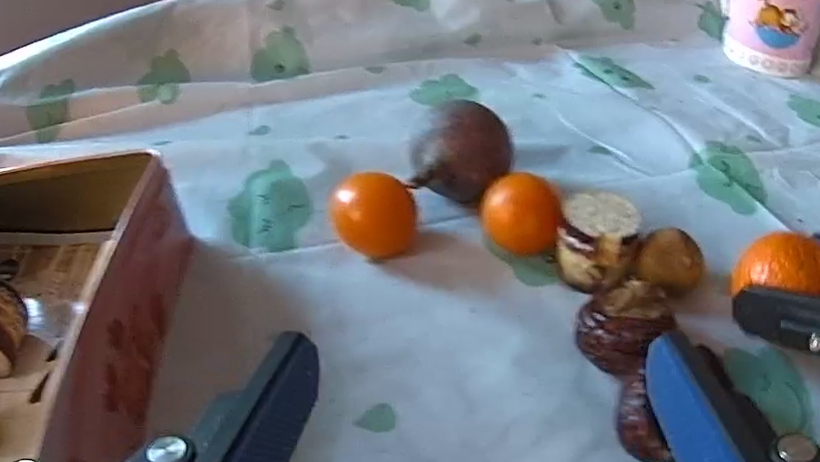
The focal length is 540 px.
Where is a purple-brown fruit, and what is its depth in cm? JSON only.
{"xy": [462, 151], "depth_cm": 23.4}
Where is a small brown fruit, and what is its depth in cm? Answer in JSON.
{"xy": [671, 263], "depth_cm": 19.7}
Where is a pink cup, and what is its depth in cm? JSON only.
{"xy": [773, 18], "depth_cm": 38.2}
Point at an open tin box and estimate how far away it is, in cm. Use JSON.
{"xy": [124, 303], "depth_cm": 15.3}
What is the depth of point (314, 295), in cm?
20.5
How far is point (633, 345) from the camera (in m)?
0.166
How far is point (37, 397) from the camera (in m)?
0.147
